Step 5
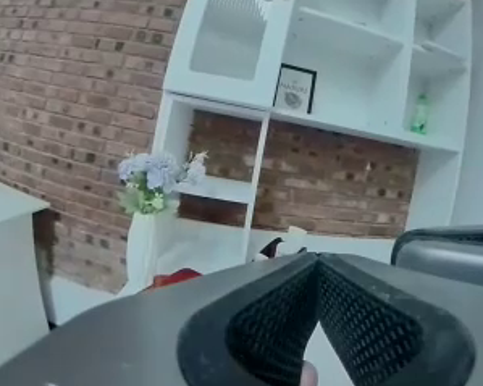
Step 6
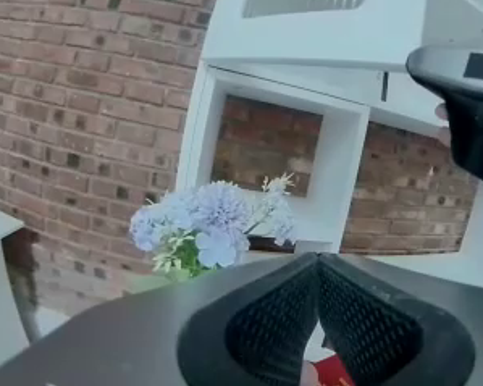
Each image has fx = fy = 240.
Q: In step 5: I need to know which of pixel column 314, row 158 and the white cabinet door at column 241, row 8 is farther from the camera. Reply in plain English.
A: Pixel column 314, row 158, by depth.
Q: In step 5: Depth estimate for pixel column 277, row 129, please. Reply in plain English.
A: Maybe 92.7 cm.
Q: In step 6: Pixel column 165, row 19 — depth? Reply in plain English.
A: Roughly 57.9 cm.
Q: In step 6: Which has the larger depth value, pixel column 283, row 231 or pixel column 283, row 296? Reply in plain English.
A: Pixel column 283, row 231 is further away.
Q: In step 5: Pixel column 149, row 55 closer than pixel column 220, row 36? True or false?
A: false
